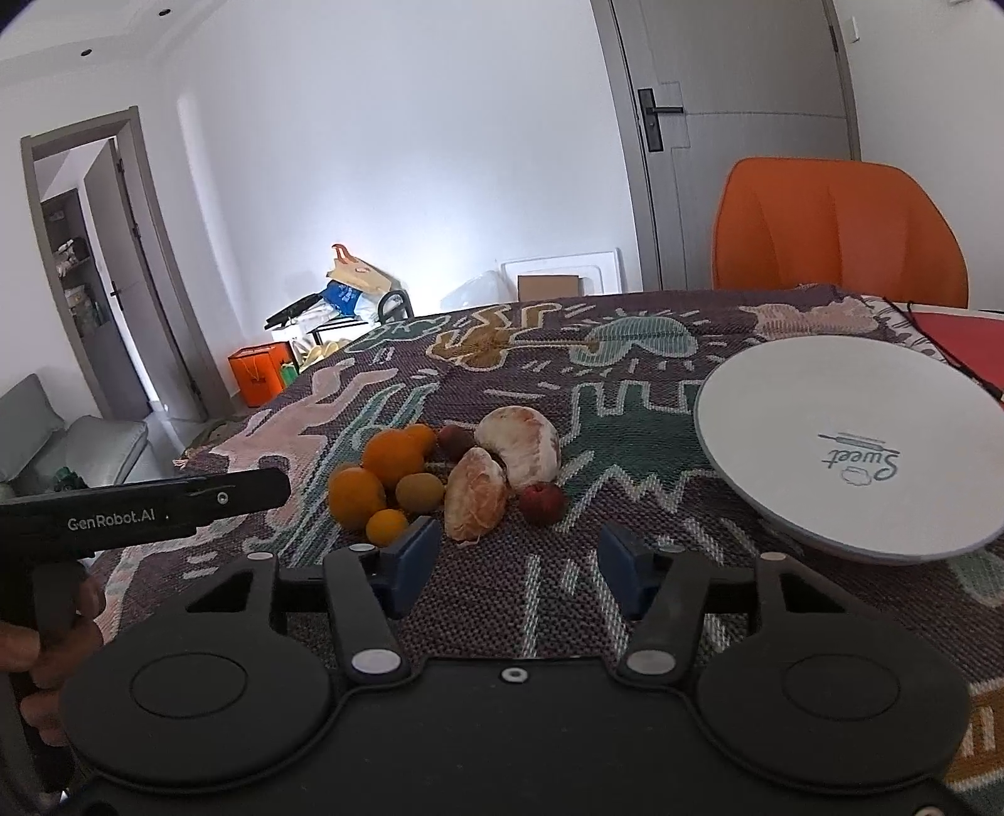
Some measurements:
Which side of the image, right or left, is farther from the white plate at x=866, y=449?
Left.
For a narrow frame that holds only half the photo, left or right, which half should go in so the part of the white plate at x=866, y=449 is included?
Right.
